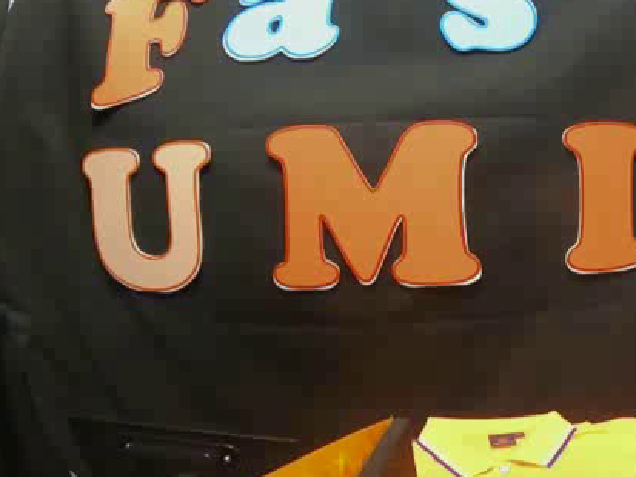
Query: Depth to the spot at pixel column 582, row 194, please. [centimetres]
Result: The z-distance from the camera to the spot at pixel column 582, row 194 is 83.8 centimetres.
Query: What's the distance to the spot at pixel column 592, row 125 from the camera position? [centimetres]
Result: From the viewpoint of this photo, the spot at pixel column 592, row 125 is 82.8 centimetres away.
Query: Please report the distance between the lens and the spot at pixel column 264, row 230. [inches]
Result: The distance from the camera to the spot at pixel column 264, row 230 is 38.0 inches.
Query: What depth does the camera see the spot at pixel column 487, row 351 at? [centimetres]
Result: Measured from the camera, the spot at pixel column 487, row 351 is 90.0 centimetres away.
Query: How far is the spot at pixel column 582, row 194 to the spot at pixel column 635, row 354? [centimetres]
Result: From the spot at pixel column 582, row 194 to the spot at pixel column 635, row 354 it is 39.2 centimetres.
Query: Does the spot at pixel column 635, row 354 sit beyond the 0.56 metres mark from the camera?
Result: yes
